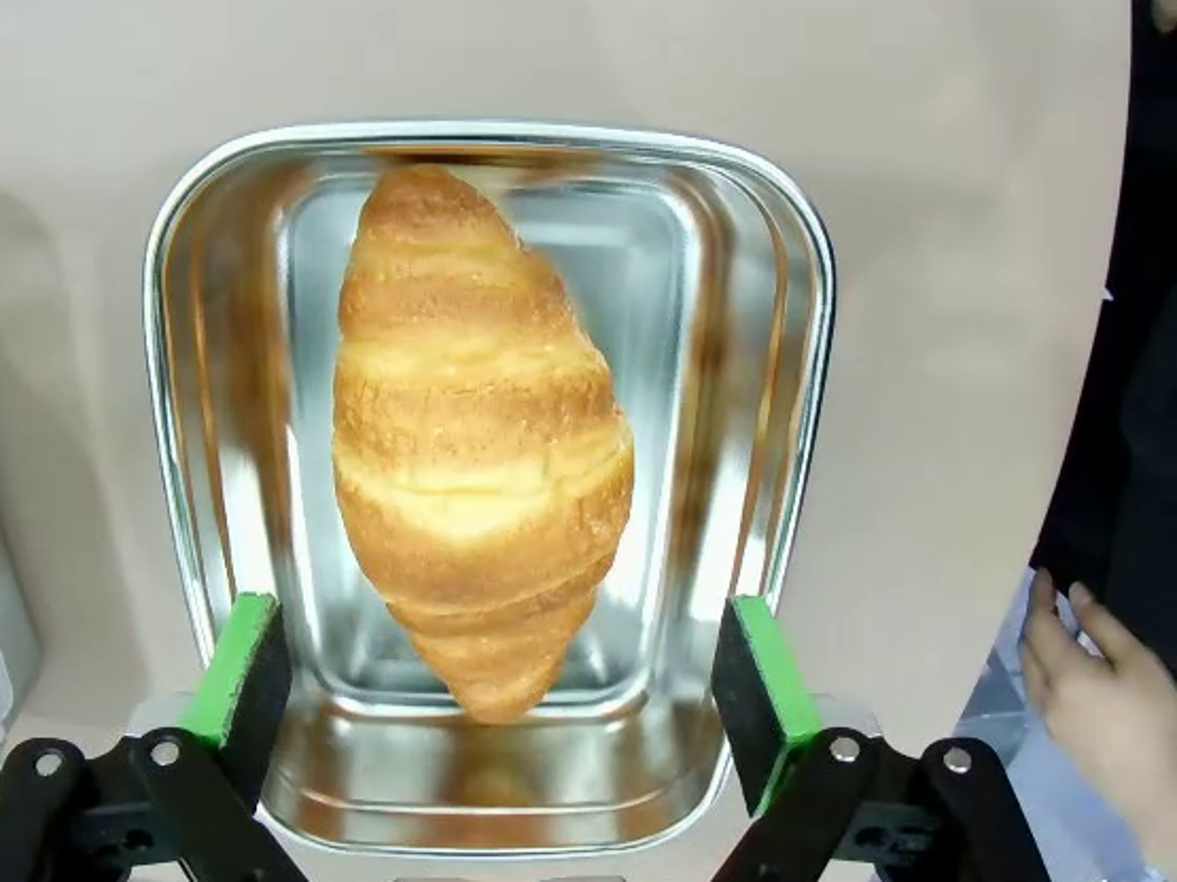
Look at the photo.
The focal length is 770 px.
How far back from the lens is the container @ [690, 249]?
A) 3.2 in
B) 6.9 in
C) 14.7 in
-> B) 6.9 in
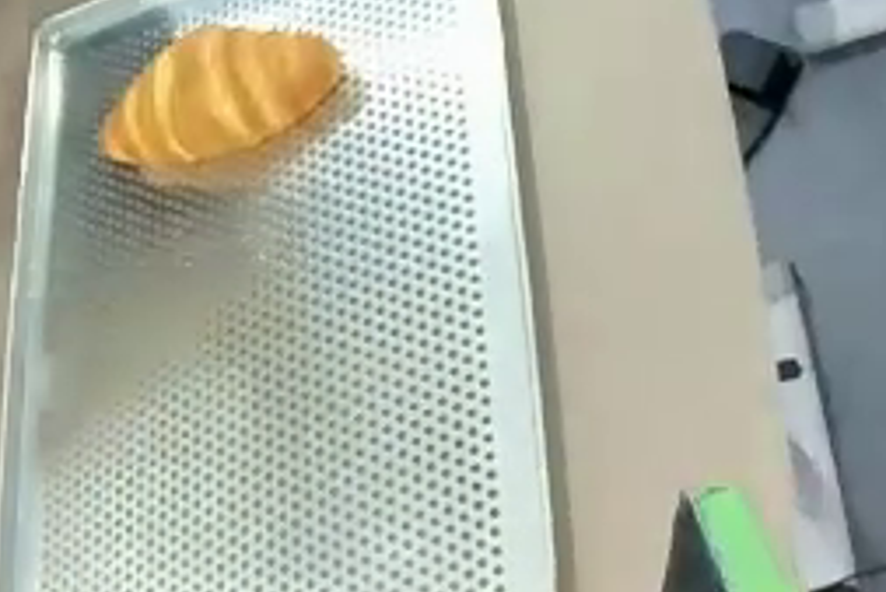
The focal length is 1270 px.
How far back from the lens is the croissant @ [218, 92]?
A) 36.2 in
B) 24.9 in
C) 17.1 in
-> B) 24.9 in
